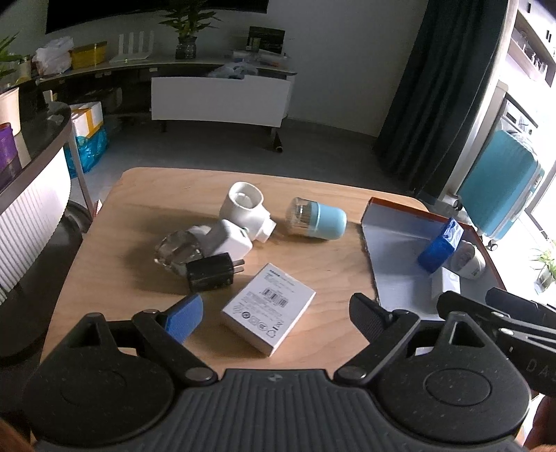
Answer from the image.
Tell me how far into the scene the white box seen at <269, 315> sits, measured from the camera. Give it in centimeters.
22.1 centimeters
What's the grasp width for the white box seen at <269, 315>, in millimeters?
58 millimeters
